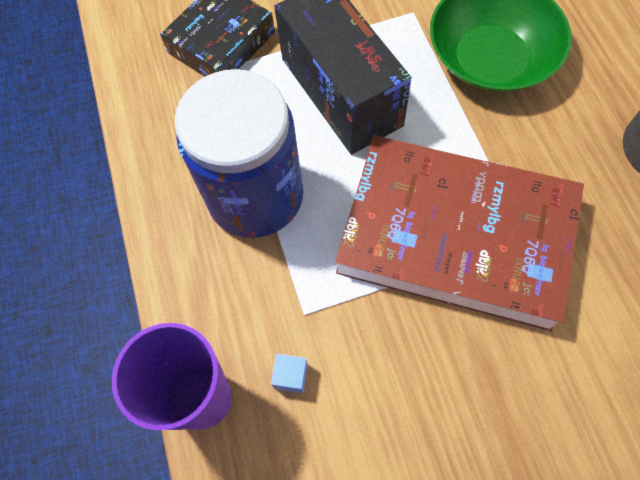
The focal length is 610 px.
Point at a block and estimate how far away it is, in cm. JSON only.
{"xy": [289, 373], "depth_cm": 47.4}
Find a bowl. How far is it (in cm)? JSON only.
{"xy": [501, 41], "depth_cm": 61.1}
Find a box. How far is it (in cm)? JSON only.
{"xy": [218, 34], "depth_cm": 59.6}
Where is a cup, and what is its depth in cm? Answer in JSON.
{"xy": [170, 380], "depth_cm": 47.4}
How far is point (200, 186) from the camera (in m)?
0.470
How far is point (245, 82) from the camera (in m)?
0.447
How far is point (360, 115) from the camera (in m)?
0.516
